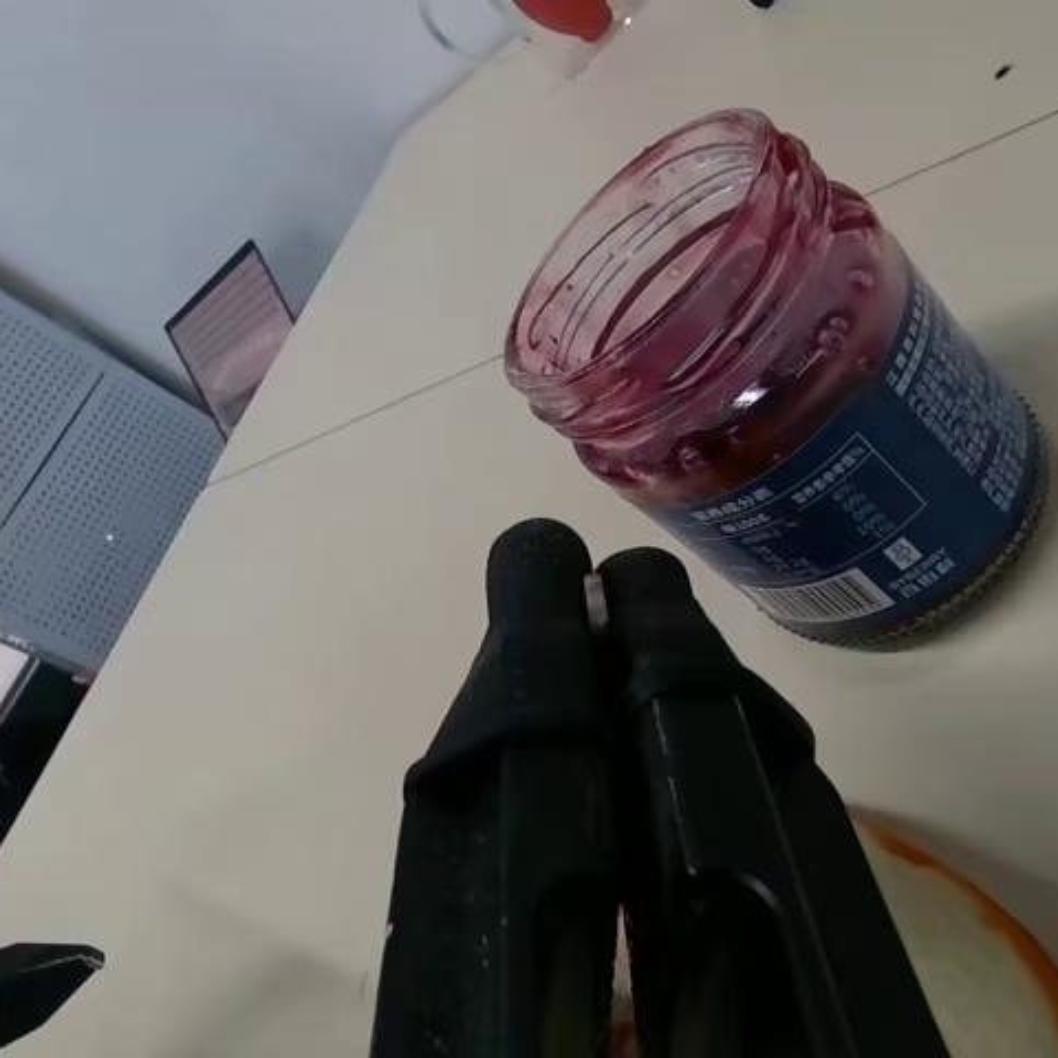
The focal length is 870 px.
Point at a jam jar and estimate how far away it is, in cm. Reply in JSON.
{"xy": [741, 353], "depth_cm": 11.4}
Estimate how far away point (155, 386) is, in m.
1.513
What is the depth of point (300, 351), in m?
0.668
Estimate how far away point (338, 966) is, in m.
0.229
